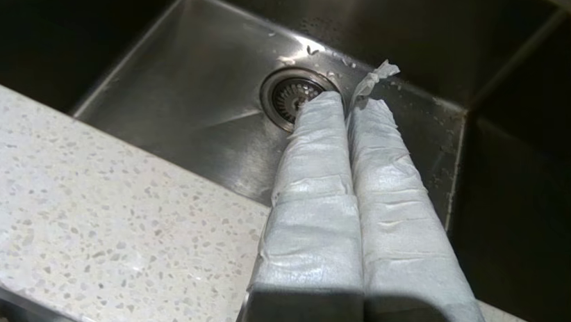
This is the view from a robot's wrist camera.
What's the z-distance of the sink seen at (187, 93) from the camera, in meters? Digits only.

0.578

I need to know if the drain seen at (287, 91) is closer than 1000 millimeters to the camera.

yes

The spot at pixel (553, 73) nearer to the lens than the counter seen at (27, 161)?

no

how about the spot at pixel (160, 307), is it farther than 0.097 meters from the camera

yes

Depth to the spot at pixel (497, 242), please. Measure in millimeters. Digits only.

443

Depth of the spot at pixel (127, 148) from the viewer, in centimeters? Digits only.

26.8

